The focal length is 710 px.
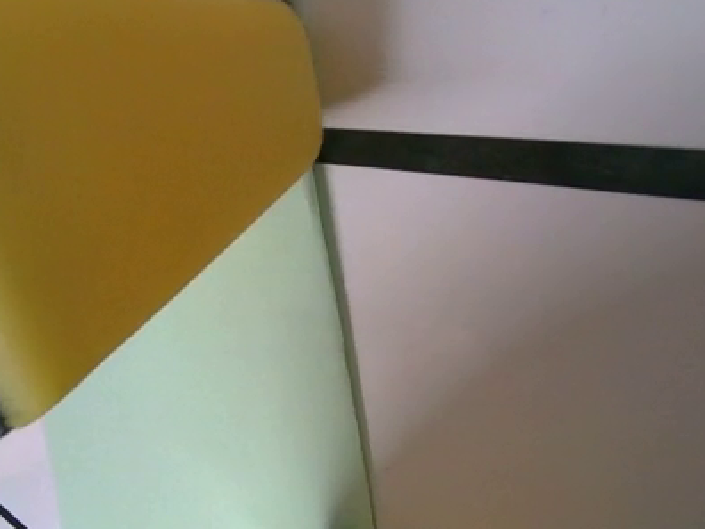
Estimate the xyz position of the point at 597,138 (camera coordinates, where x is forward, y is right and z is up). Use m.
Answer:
(0.063, 0.021, 0.011)

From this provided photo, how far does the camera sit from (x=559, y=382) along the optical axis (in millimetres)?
68

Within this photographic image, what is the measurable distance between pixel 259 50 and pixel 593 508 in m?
0.05

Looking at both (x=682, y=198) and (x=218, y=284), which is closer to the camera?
(x=682, y=198)

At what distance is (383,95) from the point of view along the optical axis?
0.251 feet

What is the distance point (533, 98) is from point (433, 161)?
0.01 m

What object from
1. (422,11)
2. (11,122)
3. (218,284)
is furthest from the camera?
(218,284)

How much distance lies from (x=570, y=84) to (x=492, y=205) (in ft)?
0.04

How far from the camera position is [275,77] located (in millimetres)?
67

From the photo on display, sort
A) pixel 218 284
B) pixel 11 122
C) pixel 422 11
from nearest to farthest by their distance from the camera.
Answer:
pixel 11 122 → pixel 422 11 → pixel 218 284

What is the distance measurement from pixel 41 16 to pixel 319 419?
5.9 centimetres

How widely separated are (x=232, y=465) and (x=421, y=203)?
5.3cm

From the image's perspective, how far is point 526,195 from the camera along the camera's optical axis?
0.07 meters

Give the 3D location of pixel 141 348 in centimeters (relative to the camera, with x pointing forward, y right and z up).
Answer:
(11.7, -3.6, -1.4)

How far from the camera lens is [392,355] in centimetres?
8.1

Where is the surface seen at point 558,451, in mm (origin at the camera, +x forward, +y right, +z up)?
(69, 20, -19)

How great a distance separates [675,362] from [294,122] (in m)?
0.04

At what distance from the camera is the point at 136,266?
5.7 centimetres

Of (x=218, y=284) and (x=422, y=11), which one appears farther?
(x=218, y=284)

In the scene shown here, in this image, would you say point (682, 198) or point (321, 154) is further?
point (321, 154)

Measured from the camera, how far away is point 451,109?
0.07 metres

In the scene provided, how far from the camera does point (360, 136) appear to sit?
7.9 cm

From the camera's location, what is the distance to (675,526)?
6.3cm
